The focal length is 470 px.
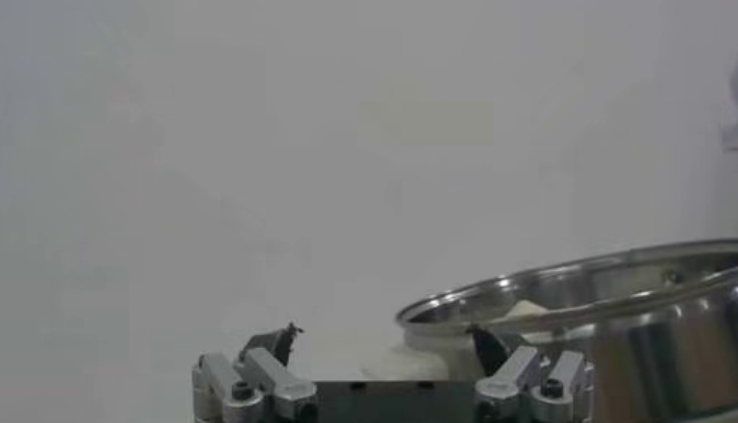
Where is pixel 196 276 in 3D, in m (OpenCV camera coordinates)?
(-0.254, 0.095, 0.681)

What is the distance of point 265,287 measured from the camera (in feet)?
2.270

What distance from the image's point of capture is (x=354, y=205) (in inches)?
28.15

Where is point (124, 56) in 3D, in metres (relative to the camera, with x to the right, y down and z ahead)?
(-0.361, -0.229, 0.685)

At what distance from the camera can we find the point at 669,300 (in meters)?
0.262

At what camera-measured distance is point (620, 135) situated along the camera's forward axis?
2.546ft

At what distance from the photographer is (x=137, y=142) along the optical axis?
2.232 feet

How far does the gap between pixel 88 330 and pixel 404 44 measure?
637mm

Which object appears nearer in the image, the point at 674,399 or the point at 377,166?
the point at 674,399

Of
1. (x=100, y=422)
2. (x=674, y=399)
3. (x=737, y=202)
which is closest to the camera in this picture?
(x=674, y=399)

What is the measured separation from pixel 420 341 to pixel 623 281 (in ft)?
0.846

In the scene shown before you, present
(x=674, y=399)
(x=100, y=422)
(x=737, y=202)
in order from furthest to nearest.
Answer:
1. (x=737, y=202)
2. (x=100, y=422)
3. (x=674, y=399)

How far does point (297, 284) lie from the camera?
0.698 metres

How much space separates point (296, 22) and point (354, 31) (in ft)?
0.296

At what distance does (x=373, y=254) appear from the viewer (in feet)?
2.342

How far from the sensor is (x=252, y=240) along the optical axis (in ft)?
2.275

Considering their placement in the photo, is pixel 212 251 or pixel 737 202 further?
pixel 737 202

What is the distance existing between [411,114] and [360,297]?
0.293 m

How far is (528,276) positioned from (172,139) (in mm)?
526

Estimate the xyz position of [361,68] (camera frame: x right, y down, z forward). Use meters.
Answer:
(-0.012, -0.220, 0.729)

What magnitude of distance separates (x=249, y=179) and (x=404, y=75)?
0.944 ft

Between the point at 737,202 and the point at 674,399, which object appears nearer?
the point at 674,399

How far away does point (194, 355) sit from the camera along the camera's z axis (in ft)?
2.215
